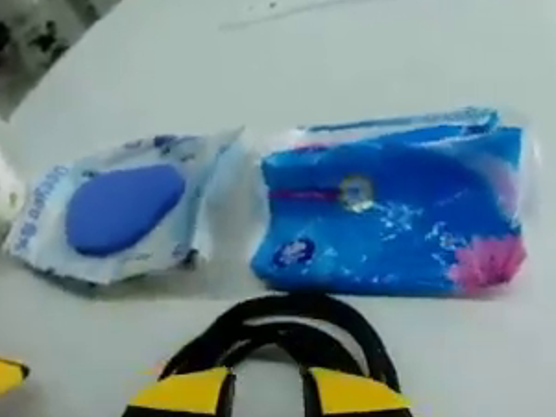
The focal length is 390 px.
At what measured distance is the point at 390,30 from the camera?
0.299m

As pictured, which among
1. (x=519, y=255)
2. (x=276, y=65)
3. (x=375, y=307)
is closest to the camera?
(x=519, y=255)

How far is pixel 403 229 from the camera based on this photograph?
176 millimetres

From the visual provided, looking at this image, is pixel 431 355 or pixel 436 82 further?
pixel 436 82

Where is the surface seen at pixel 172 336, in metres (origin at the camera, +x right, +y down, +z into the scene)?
(-0.054, 0.068, 0.192)

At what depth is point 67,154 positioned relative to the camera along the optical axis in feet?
1.217

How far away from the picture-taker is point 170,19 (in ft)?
1.730

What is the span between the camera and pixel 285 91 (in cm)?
29.2

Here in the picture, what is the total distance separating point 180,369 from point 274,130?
6.66 inches

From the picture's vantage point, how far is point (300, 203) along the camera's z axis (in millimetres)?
199

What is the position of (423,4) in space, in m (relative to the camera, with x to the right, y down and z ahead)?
(0.138, -0.186, 0.309)

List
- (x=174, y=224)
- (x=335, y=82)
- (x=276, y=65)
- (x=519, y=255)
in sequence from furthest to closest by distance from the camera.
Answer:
(x=276, y=65), (x=335, y=82), (x=174, y=224), (x=519, y=255)

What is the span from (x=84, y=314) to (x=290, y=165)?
0.527ft

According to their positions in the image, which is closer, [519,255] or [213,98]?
[519,255]

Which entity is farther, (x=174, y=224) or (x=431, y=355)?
(x=174, y=224)

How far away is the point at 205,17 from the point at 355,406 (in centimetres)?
50.4

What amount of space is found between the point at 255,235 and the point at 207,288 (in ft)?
0.129

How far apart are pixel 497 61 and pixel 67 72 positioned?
0.639 m

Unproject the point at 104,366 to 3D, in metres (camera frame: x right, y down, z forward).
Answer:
(-0.096, 0.091, 0.193)

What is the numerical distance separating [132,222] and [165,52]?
0.289m

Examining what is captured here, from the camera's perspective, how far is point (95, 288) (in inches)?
9.16

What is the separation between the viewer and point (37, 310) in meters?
0.238

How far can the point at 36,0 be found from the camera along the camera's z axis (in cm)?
325.5
